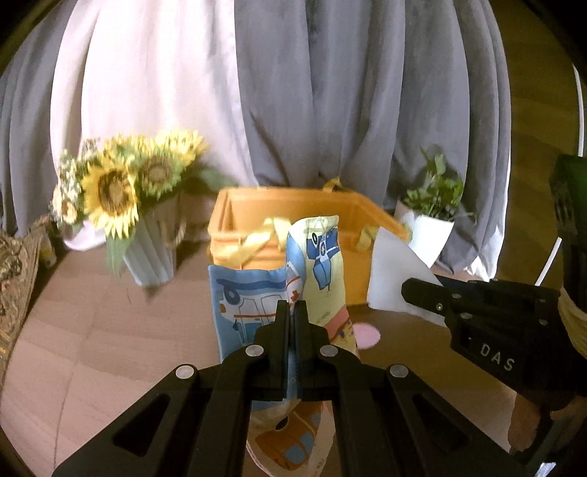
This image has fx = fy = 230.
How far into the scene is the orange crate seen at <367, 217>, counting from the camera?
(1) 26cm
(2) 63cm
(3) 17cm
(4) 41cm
4
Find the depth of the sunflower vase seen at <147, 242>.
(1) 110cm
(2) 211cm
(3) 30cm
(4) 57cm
3
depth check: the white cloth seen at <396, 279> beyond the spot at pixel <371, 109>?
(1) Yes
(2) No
2
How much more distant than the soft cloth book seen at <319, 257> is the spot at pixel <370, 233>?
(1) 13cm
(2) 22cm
1
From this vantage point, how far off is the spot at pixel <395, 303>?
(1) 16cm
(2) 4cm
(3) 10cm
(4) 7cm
1
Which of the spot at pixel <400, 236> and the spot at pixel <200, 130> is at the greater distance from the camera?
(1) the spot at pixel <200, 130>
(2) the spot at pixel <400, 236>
1
